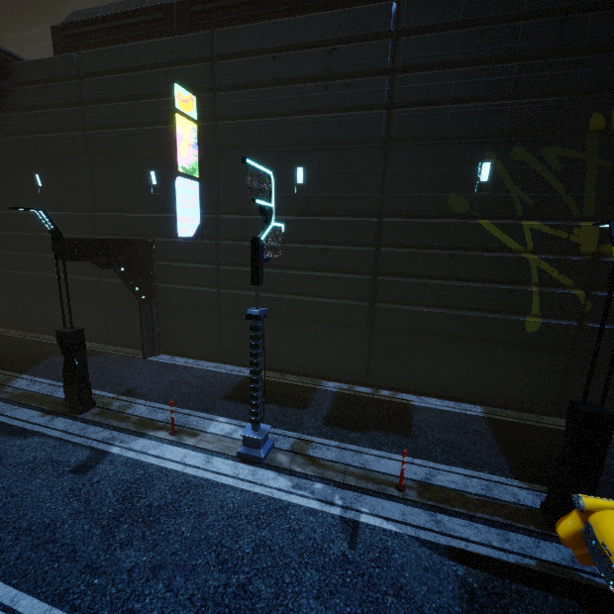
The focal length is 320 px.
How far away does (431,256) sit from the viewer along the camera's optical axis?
10069 mm

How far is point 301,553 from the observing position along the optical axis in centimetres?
536

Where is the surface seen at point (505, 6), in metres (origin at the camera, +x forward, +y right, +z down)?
(8.40, 5.21, -7.90)

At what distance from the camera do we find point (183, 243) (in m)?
12.4

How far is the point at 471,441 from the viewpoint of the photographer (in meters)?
8.64

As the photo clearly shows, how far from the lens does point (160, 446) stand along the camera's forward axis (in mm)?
7893

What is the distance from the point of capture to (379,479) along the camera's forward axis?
7.06 meters

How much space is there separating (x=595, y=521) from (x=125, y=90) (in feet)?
56.6

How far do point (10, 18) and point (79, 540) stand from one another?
4556 cm

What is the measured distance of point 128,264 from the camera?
38.4 feet

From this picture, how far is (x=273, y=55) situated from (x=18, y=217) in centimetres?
1373

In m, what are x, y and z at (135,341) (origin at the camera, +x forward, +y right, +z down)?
(14.36, -7.86, 1.56)

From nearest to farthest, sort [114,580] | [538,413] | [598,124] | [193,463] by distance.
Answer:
1. [114,580]
2. [193,463]
3. [598,124]
4. [538,413]

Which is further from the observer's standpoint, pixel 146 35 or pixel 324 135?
pixel 146 35

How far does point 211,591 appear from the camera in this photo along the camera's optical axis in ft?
15.4

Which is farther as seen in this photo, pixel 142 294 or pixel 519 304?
pixel 142 294

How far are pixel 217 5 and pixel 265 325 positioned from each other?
1132 cm

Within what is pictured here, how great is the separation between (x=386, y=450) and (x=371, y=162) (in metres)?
8.54

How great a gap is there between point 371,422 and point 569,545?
5.00 metres

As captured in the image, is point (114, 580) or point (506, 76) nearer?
point (114, 580)

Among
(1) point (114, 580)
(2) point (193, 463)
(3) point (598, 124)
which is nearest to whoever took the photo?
(1) point (114, 580)

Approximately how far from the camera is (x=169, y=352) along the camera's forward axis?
14121 millimetres

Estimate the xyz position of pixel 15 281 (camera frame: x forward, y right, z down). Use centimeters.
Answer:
(1547, -1443, -125)
